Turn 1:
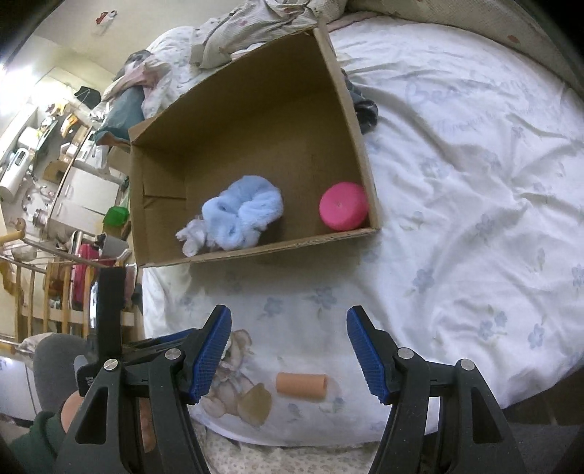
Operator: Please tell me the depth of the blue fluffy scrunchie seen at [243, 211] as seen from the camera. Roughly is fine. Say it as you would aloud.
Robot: Twenty centimetres
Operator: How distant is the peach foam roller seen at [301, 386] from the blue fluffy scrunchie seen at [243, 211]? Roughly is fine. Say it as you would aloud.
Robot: Eighteen centimetres
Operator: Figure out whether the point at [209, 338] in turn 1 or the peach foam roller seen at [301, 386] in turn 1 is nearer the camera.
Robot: The point at [209, 338] in turn 1
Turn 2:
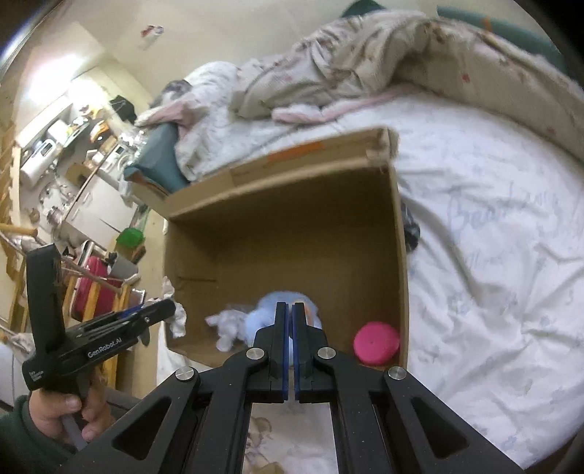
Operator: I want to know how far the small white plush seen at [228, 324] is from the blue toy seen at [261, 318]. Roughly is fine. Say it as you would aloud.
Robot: Seven centimetres
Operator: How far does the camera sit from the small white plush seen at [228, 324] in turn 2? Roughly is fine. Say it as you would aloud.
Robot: Twenty-seven centimetres
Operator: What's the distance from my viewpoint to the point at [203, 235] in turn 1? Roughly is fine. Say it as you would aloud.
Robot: Twenty-five centimetres
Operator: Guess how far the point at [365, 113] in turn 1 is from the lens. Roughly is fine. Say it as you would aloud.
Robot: Twenty-two centimetres
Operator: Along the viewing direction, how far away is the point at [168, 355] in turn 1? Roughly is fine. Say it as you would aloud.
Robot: Seven centimetres
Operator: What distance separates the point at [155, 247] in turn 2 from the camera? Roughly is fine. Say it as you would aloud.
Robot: One hundred sixty-five centimetres
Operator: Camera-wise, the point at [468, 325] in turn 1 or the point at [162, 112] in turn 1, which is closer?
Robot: The point at [468, 325] in turn 1
